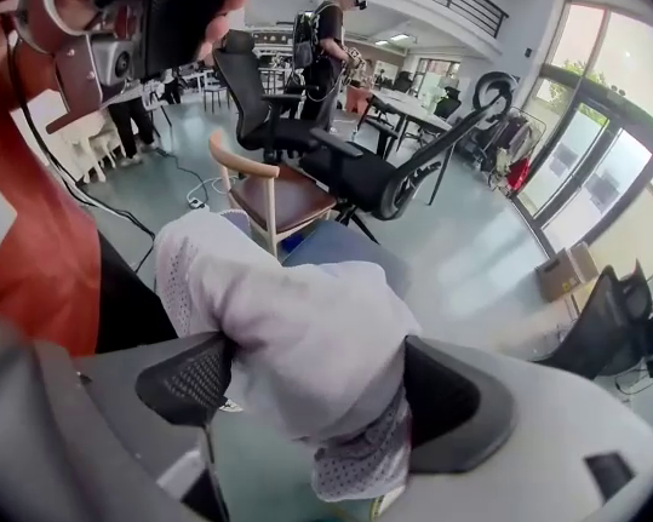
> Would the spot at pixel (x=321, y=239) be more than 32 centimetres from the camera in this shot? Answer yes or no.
Yes
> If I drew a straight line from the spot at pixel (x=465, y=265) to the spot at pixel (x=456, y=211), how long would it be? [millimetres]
815 millimetres
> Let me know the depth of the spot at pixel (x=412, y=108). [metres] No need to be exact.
1.30 metres
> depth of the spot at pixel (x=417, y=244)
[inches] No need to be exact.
58 inches
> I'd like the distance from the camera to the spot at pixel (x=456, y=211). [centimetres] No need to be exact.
190 centimetres
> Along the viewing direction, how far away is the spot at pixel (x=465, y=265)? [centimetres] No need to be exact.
147 centimetres
